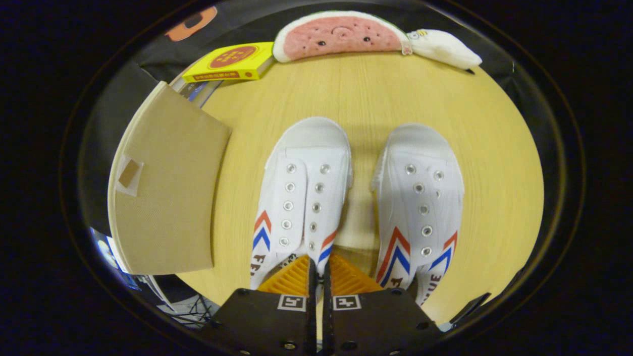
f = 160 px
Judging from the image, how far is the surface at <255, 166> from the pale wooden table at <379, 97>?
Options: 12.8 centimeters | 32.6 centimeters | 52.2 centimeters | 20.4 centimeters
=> 20.4 centimeters
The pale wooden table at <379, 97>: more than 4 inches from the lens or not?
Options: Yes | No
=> Yes
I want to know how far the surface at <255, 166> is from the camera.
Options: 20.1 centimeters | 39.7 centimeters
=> 20.1 centimeters
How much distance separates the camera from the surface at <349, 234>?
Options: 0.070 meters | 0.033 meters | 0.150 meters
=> 0.150 meters
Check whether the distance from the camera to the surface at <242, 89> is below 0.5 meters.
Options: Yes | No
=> Yes
